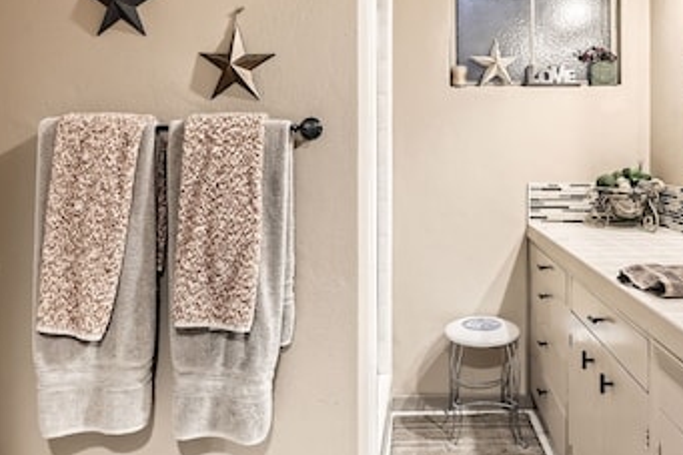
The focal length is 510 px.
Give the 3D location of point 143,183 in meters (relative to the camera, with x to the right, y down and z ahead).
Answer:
(-0.47, -0.12, 1.35)

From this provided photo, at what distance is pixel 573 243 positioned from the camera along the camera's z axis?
1.94 meters

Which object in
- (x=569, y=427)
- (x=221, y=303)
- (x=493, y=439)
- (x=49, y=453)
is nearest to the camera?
(x=221, y=303)

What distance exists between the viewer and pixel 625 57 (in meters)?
2.31

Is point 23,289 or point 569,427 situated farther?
point 569,427

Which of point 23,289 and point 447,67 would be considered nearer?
point 23,289

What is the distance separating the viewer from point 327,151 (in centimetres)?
134

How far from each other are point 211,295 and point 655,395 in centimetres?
107

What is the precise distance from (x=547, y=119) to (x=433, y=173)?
642mm

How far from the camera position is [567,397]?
1924mm

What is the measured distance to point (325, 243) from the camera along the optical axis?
1367 millimetres

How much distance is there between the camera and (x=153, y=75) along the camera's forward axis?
140 cm

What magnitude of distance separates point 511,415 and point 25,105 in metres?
2.24

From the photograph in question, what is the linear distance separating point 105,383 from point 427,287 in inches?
61.2

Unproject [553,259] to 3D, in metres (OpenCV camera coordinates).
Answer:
(0.88, 0.13, 2.02)

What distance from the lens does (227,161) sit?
1.28m

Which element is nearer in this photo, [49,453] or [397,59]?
[49,453]

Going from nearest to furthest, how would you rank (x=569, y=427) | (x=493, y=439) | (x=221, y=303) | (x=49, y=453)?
(x=221, y=303)
(x=49, y=453)
(x=569, y=427)
(x=493, y=439)

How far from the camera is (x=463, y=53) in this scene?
2.49m

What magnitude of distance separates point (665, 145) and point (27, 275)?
2.49 metres

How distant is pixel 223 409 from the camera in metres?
1.39

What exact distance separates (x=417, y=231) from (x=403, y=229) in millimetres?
72

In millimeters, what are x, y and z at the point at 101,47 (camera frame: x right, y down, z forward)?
(-616, -485, 1418)
